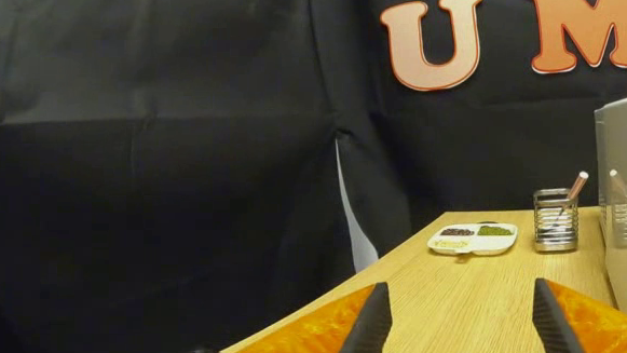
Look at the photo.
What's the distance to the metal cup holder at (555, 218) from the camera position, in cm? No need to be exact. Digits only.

48

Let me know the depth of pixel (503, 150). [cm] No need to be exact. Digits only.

83

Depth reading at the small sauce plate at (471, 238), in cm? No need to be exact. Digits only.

60

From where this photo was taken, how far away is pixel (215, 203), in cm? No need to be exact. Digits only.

79

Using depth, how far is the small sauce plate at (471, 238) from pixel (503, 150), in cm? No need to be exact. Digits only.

38

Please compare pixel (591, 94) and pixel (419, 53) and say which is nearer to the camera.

pixel (591, 94)

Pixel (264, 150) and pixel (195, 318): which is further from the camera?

pixel (264, 150)

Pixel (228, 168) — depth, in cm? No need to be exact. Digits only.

82

